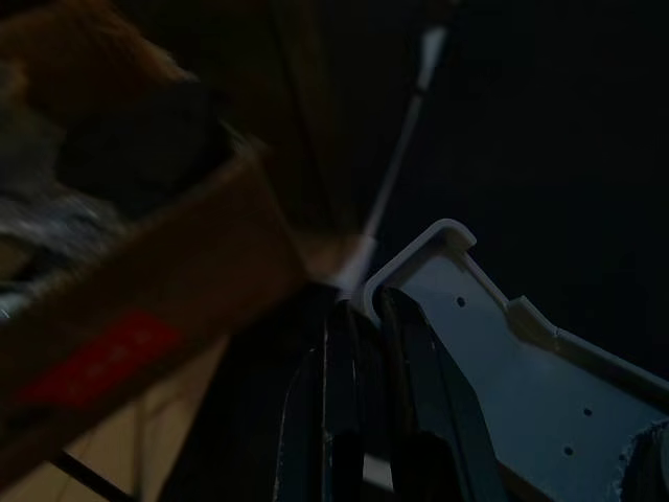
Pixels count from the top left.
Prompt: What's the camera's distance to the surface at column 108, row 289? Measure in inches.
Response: 10 in.

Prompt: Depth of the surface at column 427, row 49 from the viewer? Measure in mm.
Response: 1101 mm.

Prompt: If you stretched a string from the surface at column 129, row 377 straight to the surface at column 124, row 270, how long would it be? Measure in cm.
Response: 13 cm.

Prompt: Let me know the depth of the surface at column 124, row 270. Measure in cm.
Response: 24 cm.

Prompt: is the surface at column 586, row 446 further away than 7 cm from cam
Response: Yes.

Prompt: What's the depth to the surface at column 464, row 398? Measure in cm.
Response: 7 cm.

